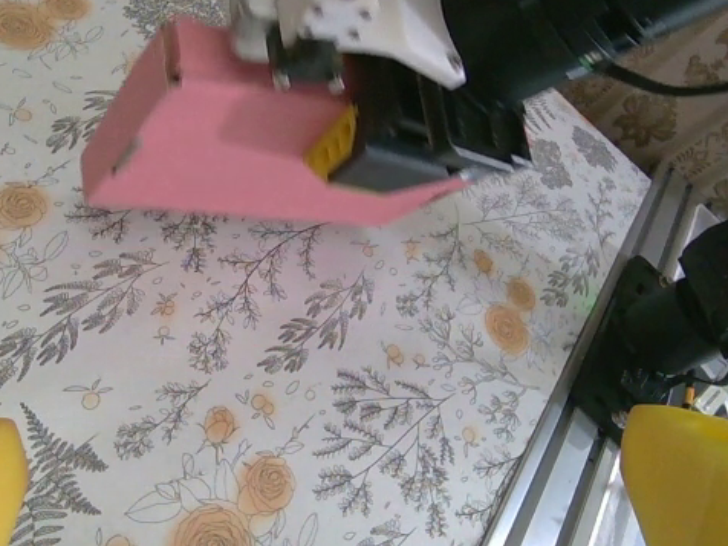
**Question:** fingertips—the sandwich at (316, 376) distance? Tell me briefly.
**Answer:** The camera can't see the sandwich from here.

